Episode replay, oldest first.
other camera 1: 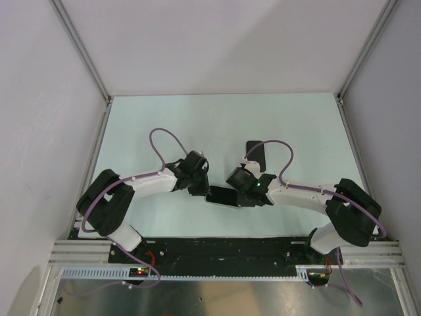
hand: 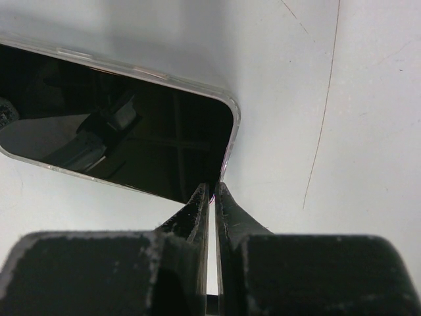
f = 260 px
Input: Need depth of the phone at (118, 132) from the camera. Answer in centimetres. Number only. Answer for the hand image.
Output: 15.4
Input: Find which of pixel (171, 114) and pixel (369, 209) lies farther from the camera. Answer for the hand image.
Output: pixel (369, 209)
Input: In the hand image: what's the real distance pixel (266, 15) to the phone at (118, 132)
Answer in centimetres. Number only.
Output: 10.2
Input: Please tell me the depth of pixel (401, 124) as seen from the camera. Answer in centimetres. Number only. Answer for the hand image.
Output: 14.4
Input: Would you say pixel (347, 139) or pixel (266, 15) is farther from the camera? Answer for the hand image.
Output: pixel (347, 139)
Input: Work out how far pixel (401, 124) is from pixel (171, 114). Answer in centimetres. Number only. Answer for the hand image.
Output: 12.8
